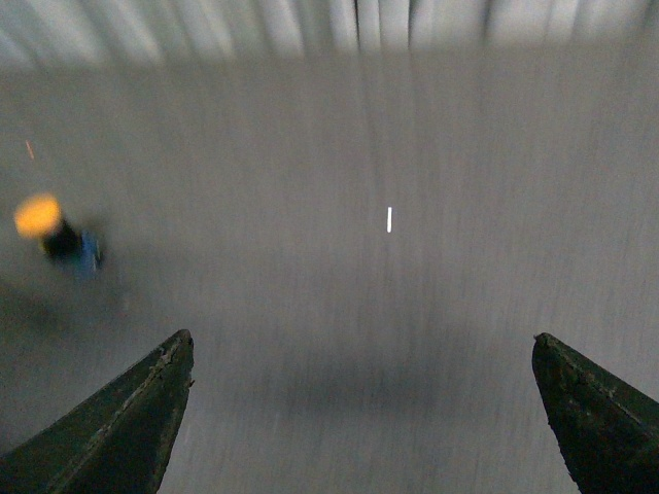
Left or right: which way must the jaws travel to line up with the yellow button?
Left
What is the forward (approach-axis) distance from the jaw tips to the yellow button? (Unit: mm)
Approx. 240 mm
